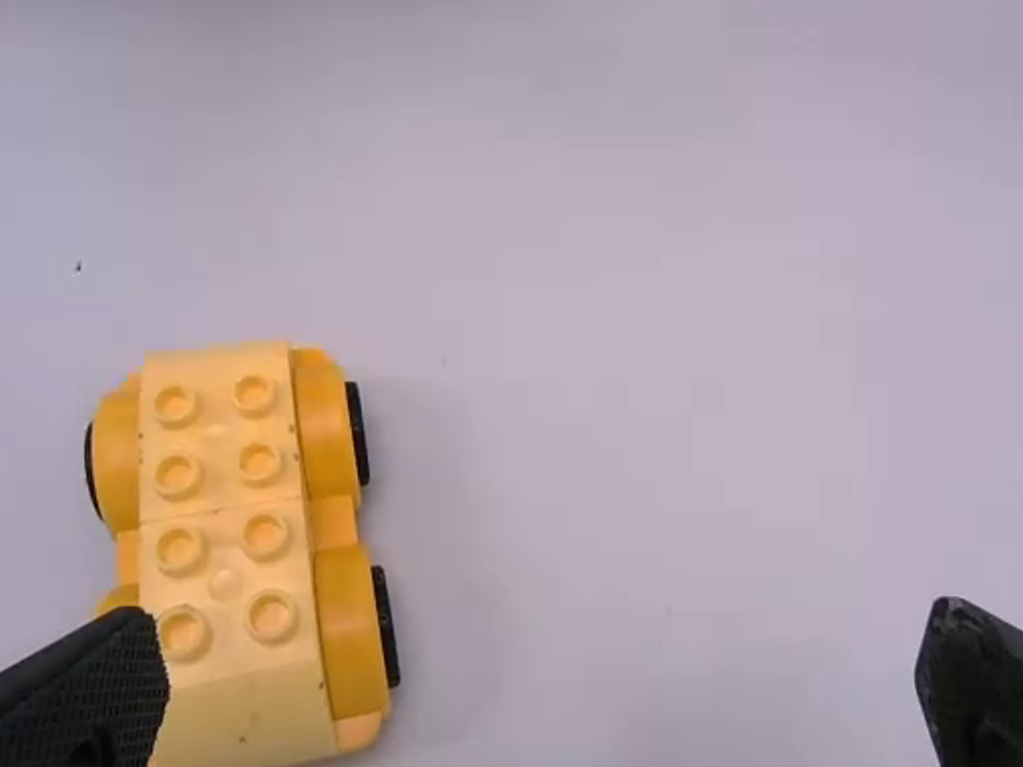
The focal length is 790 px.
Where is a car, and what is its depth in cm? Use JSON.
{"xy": [232, 563], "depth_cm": 15.3}
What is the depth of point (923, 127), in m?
0.310
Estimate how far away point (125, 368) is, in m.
0.212
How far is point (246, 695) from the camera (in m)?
0.143
